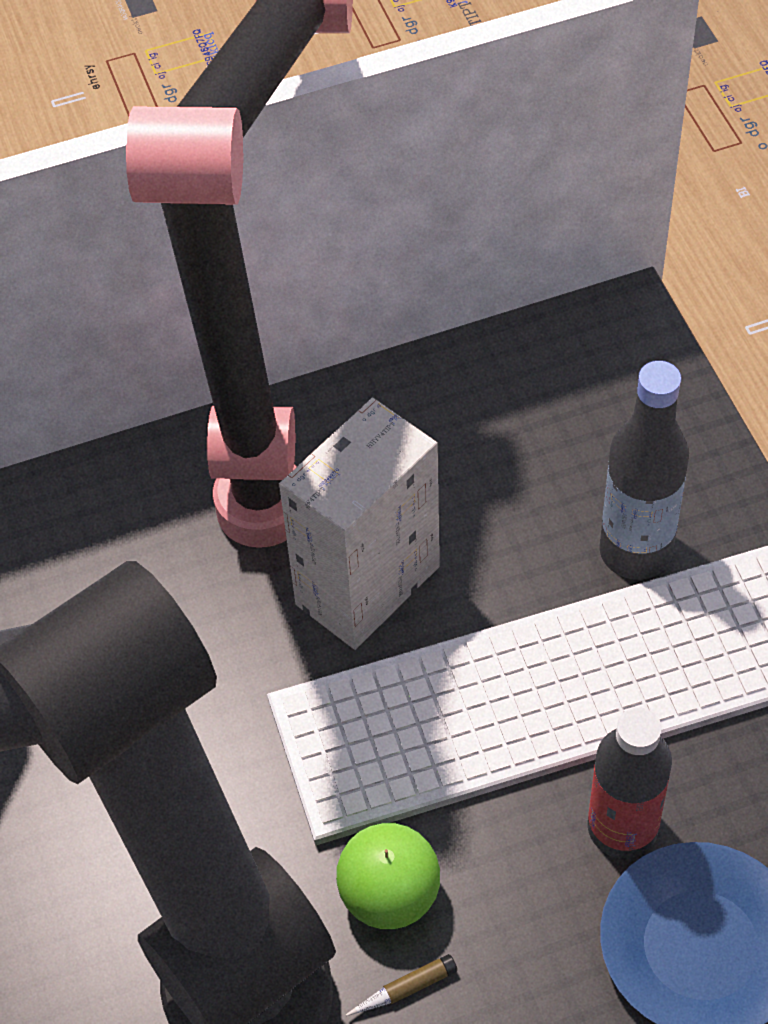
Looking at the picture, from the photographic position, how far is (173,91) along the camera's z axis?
3.020 m

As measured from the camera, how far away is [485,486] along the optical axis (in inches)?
65.35

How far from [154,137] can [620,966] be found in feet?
2.192

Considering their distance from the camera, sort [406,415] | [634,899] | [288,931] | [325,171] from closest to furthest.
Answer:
1. [288,931]
2. [634,899]
3. [325,171]
4. [406,415]

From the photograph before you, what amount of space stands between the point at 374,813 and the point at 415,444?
278mm

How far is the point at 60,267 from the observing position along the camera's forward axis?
1.516 metres

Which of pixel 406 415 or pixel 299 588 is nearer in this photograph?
pixel 299 588

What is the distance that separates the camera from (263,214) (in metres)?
1.549

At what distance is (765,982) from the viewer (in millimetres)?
1406

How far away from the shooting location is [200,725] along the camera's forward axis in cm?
154.5

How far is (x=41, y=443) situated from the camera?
1.679 meters

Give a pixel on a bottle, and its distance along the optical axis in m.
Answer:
[645, 479], 1.488 m

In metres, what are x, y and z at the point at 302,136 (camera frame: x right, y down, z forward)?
(-0.062, -0.284, 1.495)

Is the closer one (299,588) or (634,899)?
(634,899)

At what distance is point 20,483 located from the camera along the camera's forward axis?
5.502 feet

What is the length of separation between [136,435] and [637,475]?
45.8cm

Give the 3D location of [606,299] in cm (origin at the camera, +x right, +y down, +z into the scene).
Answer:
(19.9, -19.0, 176.7)

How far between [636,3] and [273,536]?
0.508 metres

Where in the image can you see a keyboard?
(525,696)
